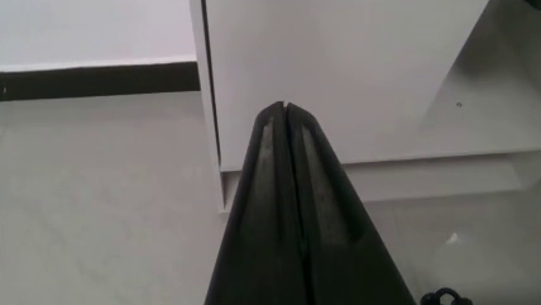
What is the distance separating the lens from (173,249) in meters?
0.543

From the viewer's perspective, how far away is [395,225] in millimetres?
583

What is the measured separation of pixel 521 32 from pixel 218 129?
446mm

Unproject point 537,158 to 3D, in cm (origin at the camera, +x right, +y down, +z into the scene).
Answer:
(35.5, 0.8, 56.3)

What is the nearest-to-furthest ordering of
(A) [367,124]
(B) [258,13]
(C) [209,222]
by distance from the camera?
(B) [258,13] < (A) [367,124] < (C) [209,222]

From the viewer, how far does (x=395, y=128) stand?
0.448 metres

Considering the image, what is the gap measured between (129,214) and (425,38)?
432 mm

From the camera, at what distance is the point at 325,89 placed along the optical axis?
1.240 ft

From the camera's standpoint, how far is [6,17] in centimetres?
53.7

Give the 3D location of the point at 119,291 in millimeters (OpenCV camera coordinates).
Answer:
(-189, 173, 511)

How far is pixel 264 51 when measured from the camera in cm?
32.8

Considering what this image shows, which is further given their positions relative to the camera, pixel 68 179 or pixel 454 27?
pixel 68 179

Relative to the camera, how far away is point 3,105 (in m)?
0.648

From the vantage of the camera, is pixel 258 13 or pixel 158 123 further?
pixel 158 123

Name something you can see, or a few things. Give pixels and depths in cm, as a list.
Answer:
- pale tiled floor (38,232): 54.5 cm

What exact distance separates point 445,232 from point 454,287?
7.5cm

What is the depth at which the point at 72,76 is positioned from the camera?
0.625m

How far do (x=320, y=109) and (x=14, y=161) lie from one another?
0.476 metres
